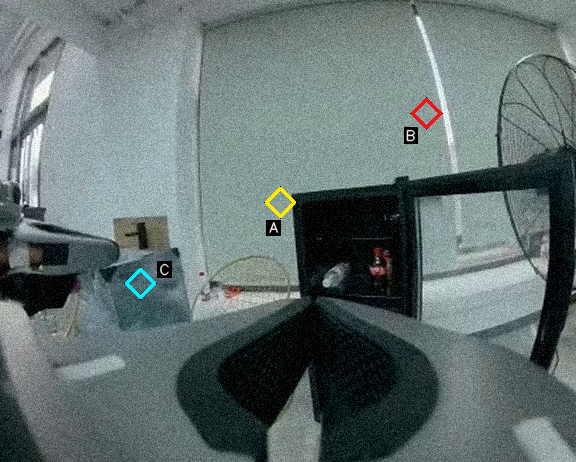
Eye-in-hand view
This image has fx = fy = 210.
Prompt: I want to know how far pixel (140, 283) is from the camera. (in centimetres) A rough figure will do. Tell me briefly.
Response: 101 centimetres from the camera.

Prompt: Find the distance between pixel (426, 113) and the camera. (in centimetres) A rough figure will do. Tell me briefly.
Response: Roughly 104 centimetres.

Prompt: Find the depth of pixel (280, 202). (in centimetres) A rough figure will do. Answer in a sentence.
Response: That's 136 centimetres.

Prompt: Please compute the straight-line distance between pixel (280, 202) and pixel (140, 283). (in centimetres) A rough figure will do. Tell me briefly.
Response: Roughly 92 centimetres.

